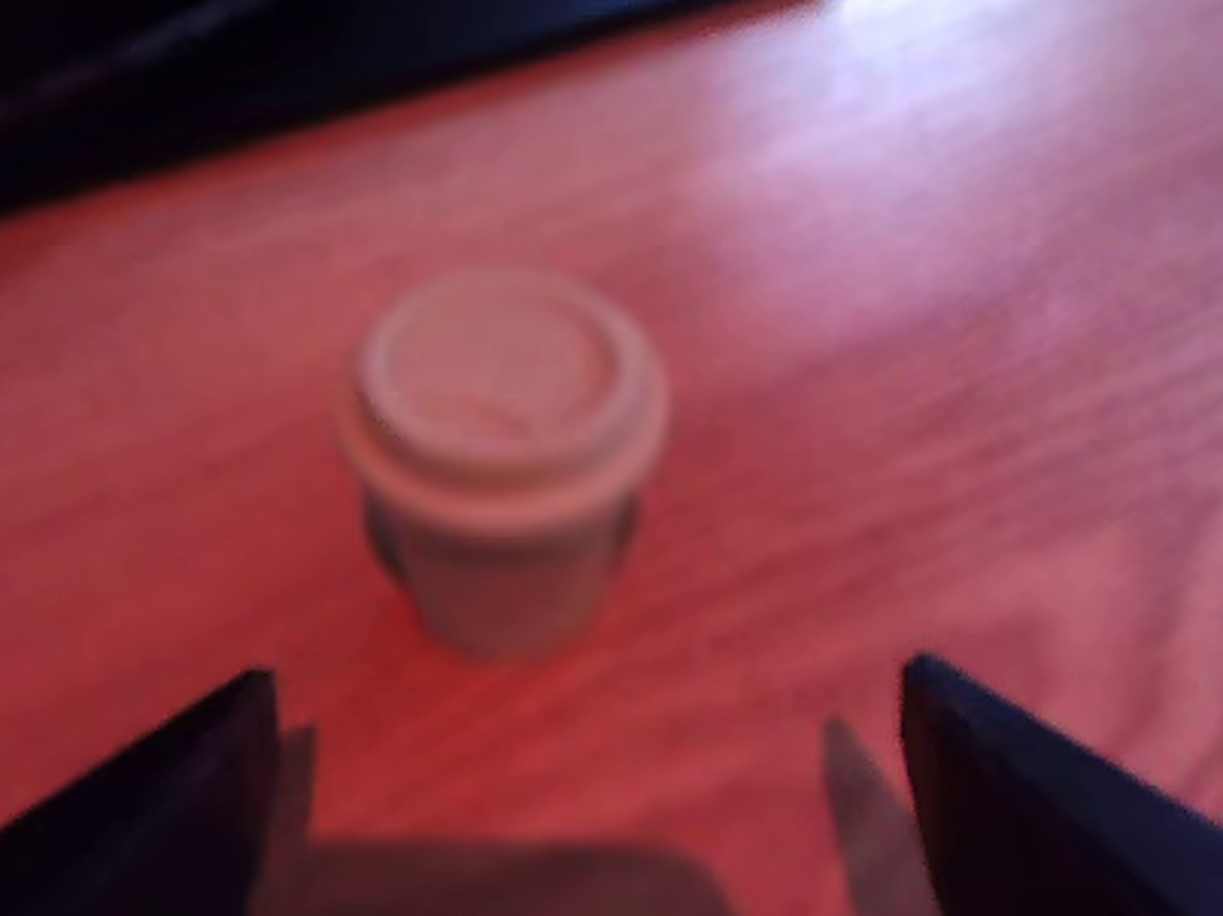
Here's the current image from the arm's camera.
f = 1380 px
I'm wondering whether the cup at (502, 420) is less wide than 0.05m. Yes
